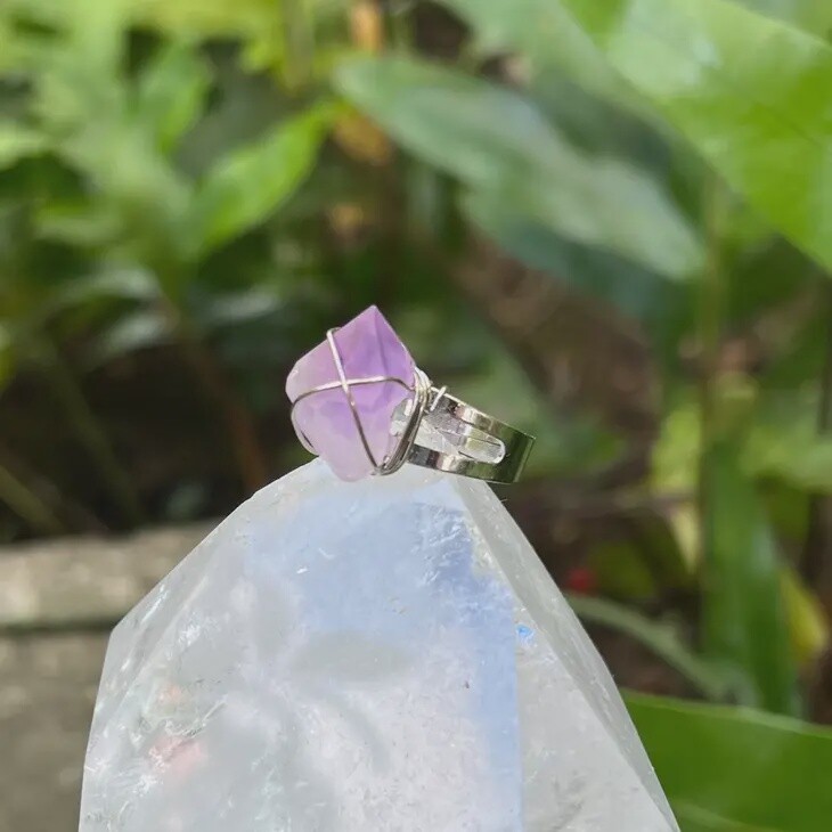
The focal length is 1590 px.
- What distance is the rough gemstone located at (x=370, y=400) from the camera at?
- 17 cm.
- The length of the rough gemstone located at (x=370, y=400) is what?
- 2 cm.
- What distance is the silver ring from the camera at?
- 17 cm.
